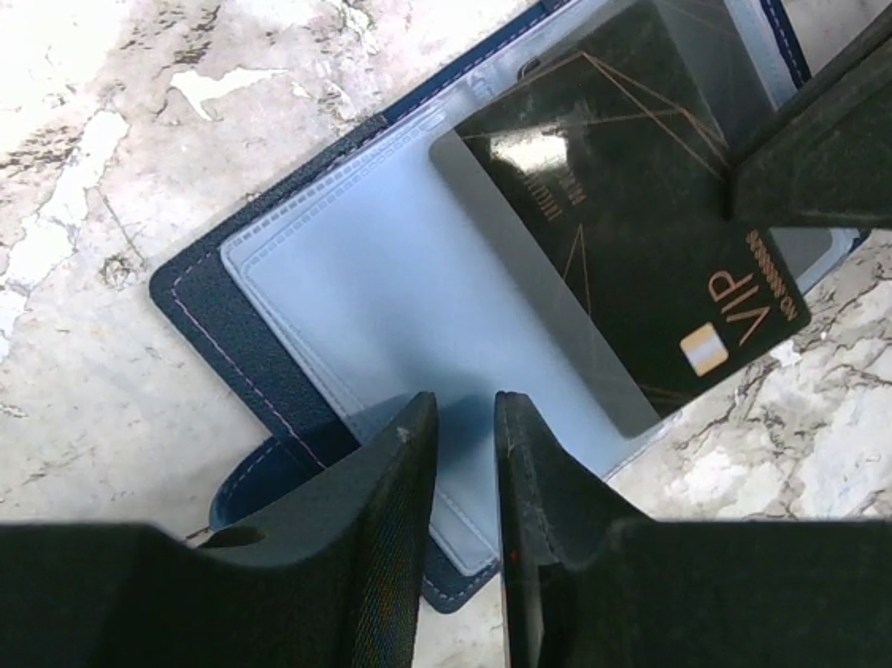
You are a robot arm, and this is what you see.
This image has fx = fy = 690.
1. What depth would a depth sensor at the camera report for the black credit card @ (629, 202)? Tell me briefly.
The z-distance from the camera to the black credit card @ (629, 202) is 15.0 centimetres.
